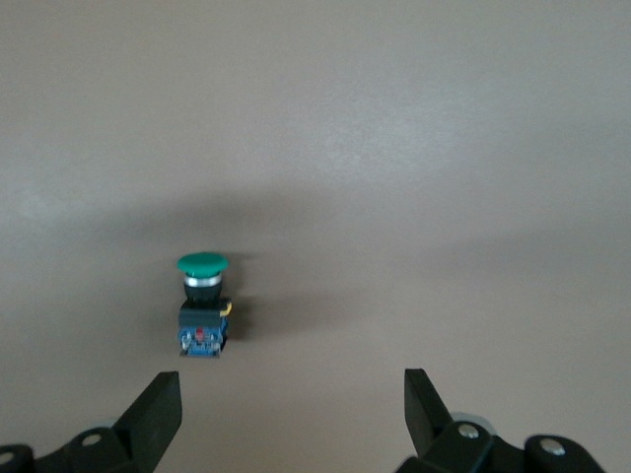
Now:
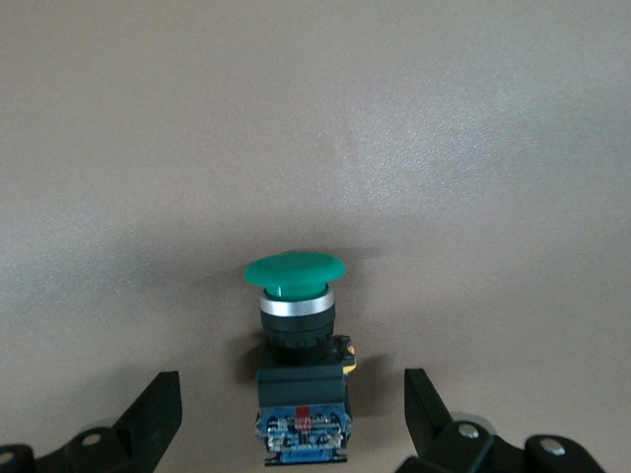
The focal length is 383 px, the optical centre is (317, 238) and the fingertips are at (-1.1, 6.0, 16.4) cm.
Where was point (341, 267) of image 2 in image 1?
[227, 263]
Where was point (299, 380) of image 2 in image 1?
[199, 315]
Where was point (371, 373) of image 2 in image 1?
[238, 315]
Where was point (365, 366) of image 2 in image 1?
[236, 311]
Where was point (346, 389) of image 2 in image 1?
[227, 323]
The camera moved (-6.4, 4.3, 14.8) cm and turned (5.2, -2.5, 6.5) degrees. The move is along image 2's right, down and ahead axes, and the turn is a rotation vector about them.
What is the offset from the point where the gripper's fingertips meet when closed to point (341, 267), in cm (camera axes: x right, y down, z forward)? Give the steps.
Match in image 1: (227, 263)
Lens distortion: small
With the camera's turn undone = (227, 263) rotated by (-5.2, 2.5, -6.5) degrees = (249, 307)
Shift in x = 249 − 341 = -92 px
Pixels from centre = 249 − 317 = -68 px
Depth = (focal length × move right − pixels from centre × move ahead) / shift = (383 × (-6.4) − (-68) × 14.8) / (-92) = (-2451.2 − (-1006.4)) / (-92) = -1444.8 / (-92) = 15.7 cm
Right of the camera = (x − centre x) × depth / focal length = (341 − 317) × 15.7 / 383 = 1.0 cm
Down from the camera = (y − centre y) × depth / focal length = (267 − 238) × 15.7 / 383 = 1.2 cm
From the fingertips = (right, down, depth) − fingertips = (1.0, 1.2, 15.7) − (-1.1, 6.0, 16.4) = (2.1, -4.8, -0.7) cm
Between the fingers? no
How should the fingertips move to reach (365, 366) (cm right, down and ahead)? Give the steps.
Match in image 1: (236, 311)
Lens distortion: small
With the camera's turn undone = (236, 311) rotated by (-5.2, 2.5, -6.5) degrees = (263, 355)
Shift in x = 263 − 365 = -102 px
Pixels from centre = 263 − 317 = -54 px
Depth = (focal length × move right − pixels from centre × move ahead) / shift = (383 × (-6.4) − (-54) × 14.8) / (-102) = (-2451.2 − (-799.2)) / (-102) = -1652 / (-102) = 16.2 cm
Right of the camera = (x − centre x) × depth / focal length = (365 − 317) × 16.2 / 383 = 2.0 cm
Down from the camera = (y − centre y) × depth / focal length = (366 − 238) × 16.2 / 383 = 5.4 cm
From the fingertips = (right, down, depth) − fingertips = (2.0, 5.4, 16.2) − (-1.1, 6.0, 16.4) = (3.1, -0.6, -0.2) cm
Between the fingers? maybe
